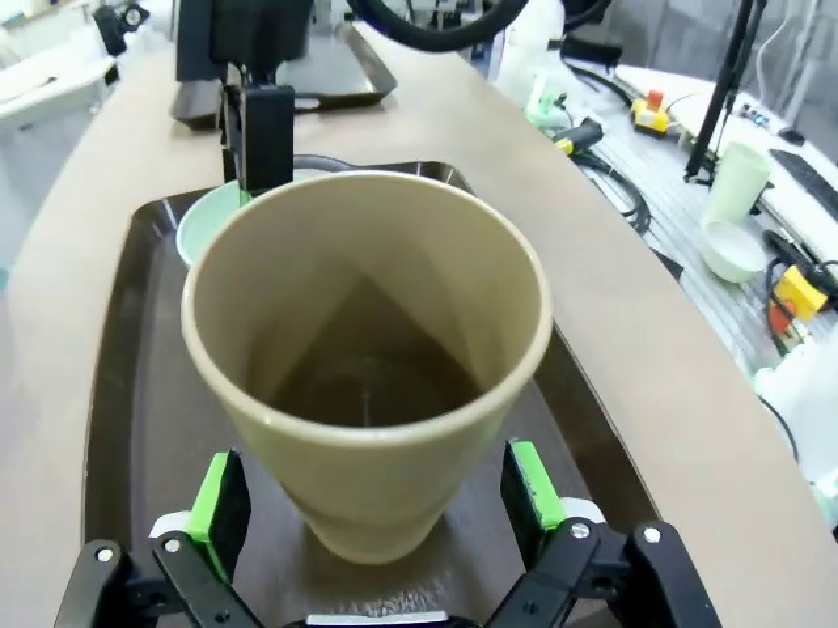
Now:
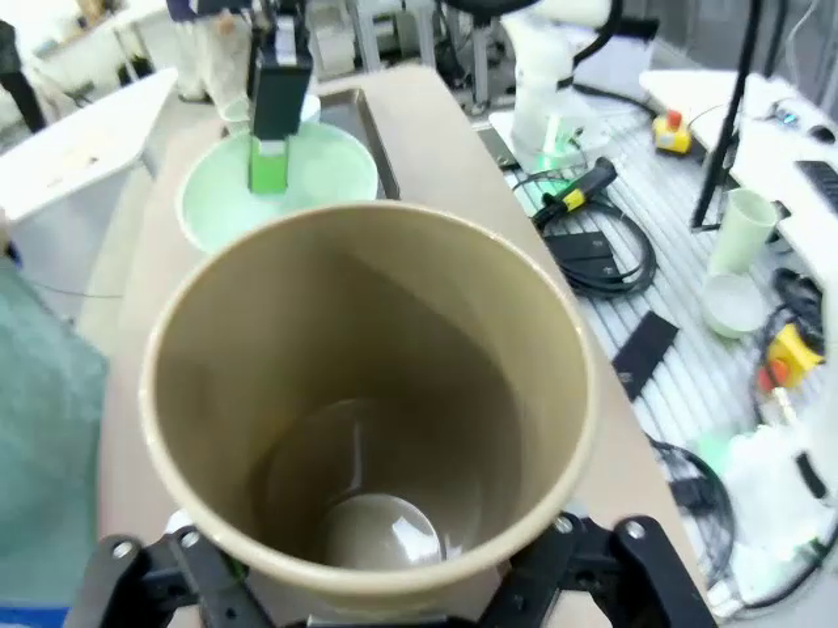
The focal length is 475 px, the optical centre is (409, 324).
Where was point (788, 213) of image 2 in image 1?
[772, 185]
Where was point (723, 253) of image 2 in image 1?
[719, 201]
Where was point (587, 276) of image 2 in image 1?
hidden
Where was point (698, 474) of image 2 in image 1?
hidden
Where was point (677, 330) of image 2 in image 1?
[682, 269]
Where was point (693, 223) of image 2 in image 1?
[688, 172]
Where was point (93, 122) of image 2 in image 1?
[57, 56]
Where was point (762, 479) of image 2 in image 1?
[811, 389]
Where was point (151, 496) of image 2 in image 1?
[46, 368]
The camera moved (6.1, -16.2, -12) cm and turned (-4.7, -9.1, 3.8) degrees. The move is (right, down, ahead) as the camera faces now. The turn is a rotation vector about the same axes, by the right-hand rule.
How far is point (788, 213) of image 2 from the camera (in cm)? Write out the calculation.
In image 1: (772, 185)
Lens distortion: too large to triangulate
Depth by eye: about 68.7 cm
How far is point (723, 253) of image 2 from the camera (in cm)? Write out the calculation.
In image 1: (719, 201)
Lens distortion: too large to triangulate
Depth by eye: about 64.4 cm
